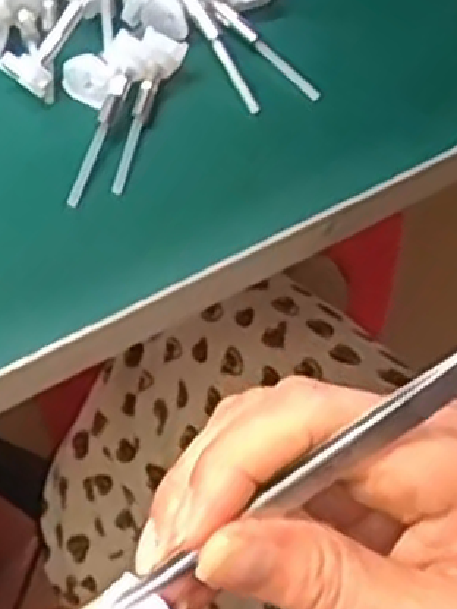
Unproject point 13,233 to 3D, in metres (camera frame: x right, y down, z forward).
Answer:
(-0.069, -0.023, 0.328)

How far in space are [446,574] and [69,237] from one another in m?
0.147

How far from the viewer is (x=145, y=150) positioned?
1.148 feet

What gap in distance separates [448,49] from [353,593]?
437 millimetres

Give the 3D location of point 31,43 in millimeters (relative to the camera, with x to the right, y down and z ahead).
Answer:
(-70, -92, 351)

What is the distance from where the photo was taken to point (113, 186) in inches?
13.33

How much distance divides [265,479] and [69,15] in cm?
18.8

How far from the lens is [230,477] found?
24.6 cm

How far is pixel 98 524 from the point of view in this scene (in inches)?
27.68

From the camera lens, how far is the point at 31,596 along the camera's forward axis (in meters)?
0.752

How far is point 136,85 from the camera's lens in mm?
356

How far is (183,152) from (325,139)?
57mm

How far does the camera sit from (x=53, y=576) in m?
0.746

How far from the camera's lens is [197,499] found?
0.812 ft

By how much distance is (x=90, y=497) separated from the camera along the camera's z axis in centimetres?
70.4

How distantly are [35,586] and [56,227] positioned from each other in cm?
48.5

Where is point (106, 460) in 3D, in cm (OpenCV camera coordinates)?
(-8.1, 10.0, 68.5)
